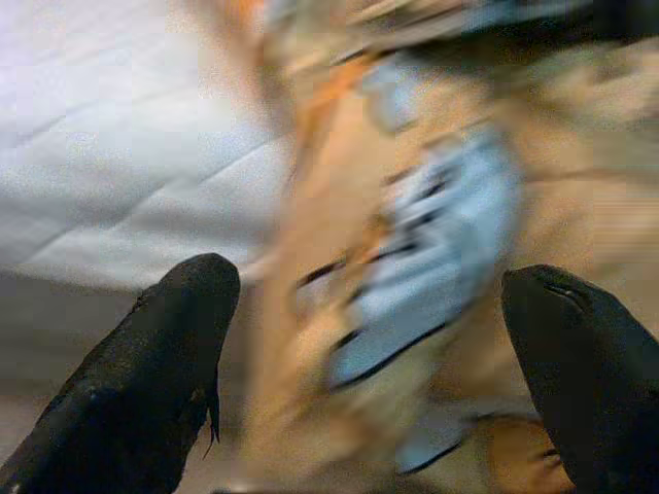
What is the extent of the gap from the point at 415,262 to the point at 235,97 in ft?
0.757

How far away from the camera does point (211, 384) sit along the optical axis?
3.62 inches

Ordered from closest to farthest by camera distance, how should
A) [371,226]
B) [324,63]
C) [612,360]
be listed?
1. [612,360]
2. [371,226]
3. [324,63]

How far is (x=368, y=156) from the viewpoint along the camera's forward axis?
0.279 m

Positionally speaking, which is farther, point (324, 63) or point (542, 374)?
point (324, 63)

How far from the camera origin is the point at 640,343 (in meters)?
0.066

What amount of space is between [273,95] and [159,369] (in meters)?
0.328

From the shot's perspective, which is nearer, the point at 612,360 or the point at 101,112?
the point at 612,360

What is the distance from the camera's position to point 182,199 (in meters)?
0.369

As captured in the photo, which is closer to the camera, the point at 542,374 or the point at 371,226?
the point at 542,374

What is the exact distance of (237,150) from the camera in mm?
353

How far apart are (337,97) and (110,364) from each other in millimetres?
280

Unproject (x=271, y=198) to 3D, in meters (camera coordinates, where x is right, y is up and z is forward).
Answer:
(-0.051, 0.040, 0.350)

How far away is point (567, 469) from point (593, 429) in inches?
0.47

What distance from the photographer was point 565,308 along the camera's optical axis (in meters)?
0.077

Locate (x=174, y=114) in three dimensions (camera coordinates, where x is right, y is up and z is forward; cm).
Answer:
(-13.9, 11.6, 36.8)

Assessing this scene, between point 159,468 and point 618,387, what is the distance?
72 millimetres

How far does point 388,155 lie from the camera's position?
274 mm

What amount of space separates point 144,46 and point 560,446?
48.9 centimetres

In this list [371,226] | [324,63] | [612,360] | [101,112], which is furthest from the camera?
[101,112]

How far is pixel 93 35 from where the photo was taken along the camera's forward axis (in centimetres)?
45.3

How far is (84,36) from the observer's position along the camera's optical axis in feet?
1.484

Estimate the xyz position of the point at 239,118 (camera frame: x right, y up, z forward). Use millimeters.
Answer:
(-80, 109, 358)
